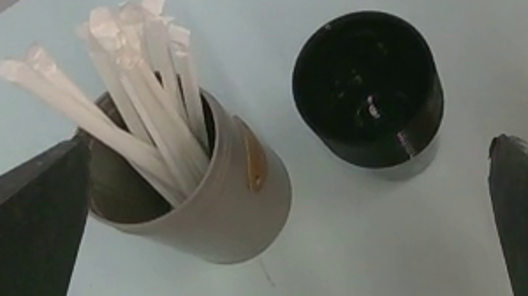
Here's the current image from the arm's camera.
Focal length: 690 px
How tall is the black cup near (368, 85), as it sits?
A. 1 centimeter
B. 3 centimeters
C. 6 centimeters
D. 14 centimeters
D.

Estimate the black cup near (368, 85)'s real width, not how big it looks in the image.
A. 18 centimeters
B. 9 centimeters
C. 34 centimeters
B.

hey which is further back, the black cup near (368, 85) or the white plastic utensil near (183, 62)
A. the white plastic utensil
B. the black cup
B.

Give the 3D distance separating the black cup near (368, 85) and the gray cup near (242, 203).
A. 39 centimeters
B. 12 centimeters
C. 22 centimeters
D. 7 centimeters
B.

